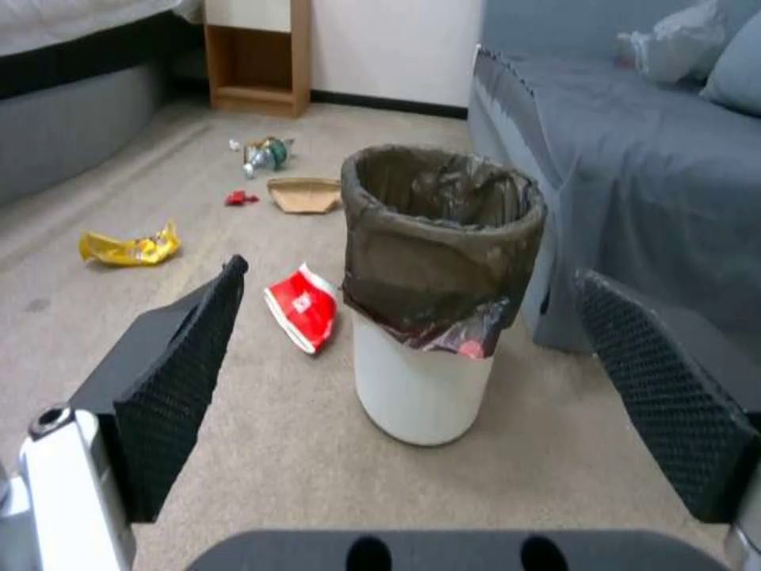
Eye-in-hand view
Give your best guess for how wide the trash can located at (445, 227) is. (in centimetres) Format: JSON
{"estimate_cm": 21.1}
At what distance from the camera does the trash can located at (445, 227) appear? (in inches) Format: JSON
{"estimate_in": 15.1}
